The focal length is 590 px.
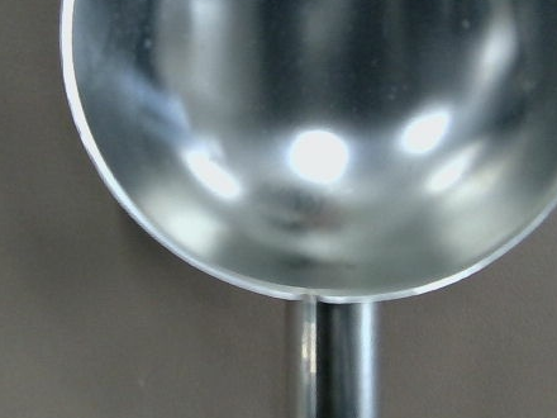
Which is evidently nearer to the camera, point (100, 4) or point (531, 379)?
point (100, 4)

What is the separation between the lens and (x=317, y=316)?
12.1 centimetres

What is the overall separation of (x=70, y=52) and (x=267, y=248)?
0.200ft

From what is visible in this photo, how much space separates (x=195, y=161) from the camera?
0.136m

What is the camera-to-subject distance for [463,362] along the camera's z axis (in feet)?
0.538

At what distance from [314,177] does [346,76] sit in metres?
0.026

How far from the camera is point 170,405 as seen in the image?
166mm

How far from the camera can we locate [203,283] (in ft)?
0.519

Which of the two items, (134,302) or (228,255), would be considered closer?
(228,255)

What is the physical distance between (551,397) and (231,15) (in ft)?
0.441

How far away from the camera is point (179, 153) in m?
0.135

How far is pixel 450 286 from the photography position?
0.159 metres

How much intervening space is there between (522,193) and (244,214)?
2.47 inches

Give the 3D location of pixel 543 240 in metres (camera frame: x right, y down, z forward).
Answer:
(0.070, 0.008, 0.157)

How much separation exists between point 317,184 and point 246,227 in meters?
0.020

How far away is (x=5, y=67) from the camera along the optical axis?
0.145m

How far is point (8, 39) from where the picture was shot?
14.3 cm

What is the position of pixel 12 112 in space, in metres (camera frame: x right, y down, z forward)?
(-0.068, -0.025, 0.147)

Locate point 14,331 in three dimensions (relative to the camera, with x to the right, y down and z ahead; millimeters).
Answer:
(-73, 34, 161)

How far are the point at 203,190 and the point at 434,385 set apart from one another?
8.7 cm
